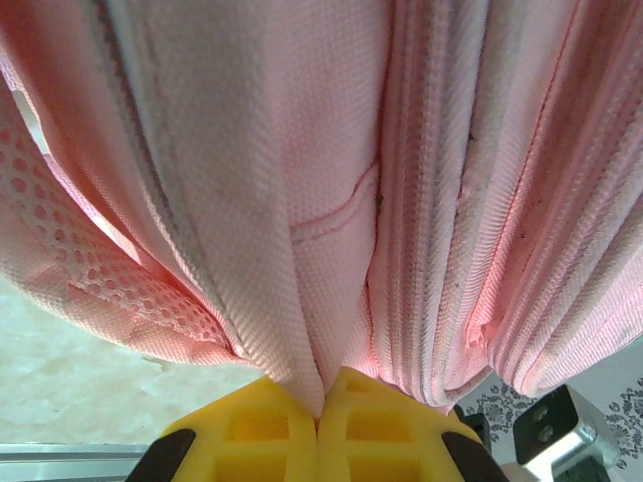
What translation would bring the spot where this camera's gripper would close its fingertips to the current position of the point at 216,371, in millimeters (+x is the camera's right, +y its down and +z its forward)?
(-76, 63, 209)

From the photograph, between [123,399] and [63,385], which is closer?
[63,385]

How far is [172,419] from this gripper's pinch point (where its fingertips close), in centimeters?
26.8

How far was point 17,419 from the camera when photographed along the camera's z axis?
0.229 m

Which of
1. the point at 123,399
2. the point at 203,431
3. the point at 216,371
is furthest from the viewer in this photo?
the point at 216,371

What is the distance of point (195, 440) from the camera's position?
6.1 centimetres

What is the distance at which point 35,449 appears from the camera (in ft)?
0.821

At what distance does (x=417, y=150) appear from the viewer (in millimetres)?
76

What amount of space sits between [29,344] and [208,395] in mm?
147

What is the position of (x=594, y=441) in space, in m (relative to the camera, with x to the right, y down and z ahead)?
(0.130, 0.092, 0.182)

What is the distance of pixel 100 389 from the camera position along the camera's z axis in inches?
9.86

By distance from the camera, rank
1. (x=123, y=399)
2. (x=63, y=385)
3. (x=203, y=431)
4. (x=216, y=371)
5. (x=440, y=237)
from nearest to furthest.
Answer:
(x=203, y=431) → (x=440, y=237) → (x=63, y=385) → (x=123, y=399) → (x=216, y=371)

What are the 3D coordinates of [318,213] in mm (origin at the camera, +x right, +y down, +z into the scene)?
(1, -6, 74)

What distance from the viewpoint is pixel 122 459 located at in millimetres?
309

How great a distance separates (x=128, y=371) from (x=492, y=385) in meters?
0.679

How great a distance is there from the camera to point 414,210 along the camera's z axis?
83mm

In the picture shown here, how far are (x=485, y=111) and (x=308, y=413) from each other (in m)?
0.064

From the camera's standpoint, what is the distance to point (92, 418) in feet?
0.863

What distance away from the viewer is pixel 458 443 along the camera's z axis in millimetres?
60

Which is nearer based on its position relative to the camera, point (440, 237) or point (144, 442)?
point (440, 237)

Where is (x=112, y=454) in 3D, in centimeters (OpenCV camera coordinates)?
(-15.5, 16.0, 29.8)

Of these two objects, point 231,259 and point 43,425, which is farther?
point 43,425

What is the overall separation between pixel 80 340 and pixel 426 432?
21.7 centimetres

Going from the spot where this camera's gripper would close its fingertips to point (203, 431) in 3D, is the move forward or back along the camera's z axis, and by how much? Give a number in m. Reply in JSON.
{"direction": "back", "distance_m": 0.030}

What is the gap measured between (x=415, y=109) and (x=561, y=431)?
0.656 feet

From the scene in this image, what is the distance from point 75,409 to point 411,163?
271 millimetres

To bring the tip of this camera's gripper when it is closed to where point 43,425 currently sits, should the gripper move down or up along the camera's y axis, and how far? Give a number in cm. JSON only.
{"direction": "down", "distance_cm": 7.8}
